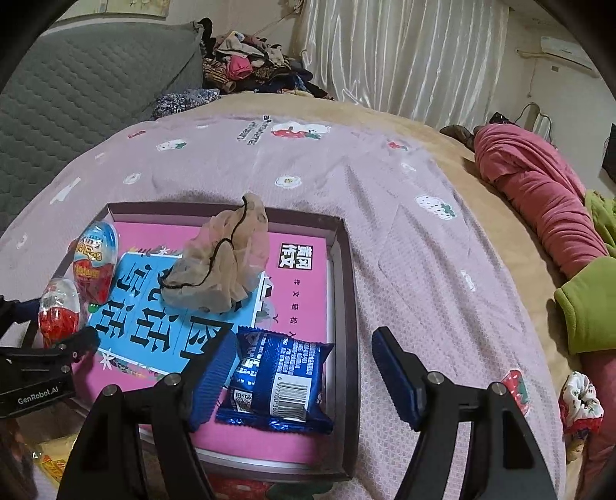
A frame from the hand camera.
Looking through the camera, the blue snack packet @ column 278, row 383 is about 0.128 metres away.
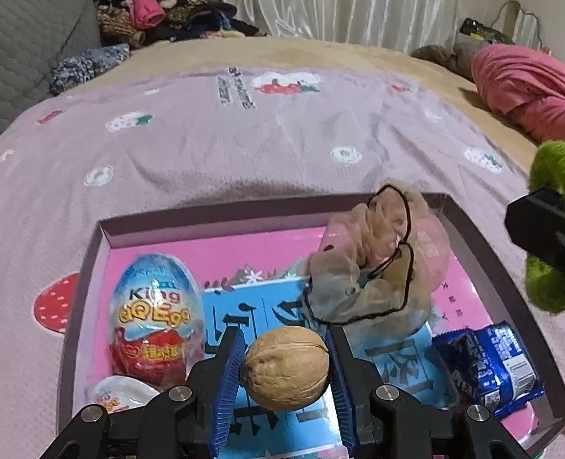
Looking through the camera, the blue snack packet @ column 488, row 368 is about 0.136 metres away.
